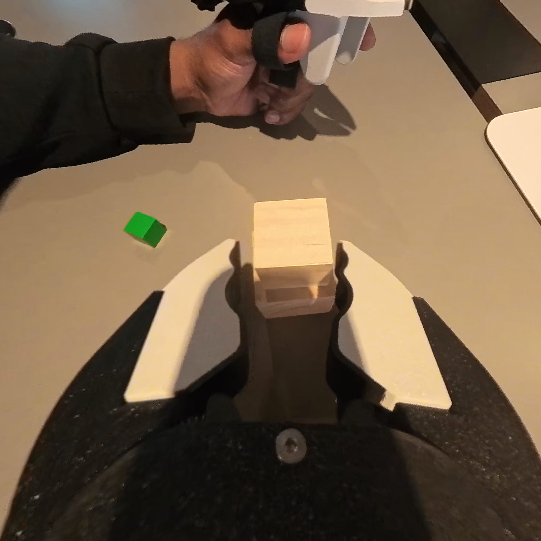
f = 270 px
Distance (the pale wooden cube at [292, 237], the dark mat at [469, 11]): 433 mm
Distance (the small green cube at [145, 229], point [374, 164]): 216 mm
Distance (point [134, 512], point [191, 221]): 225 mm
Distance (point [378, 104], point [219, 115]): 169 mm
Distance (point [41, 334], point [318, 376]): 220 mm
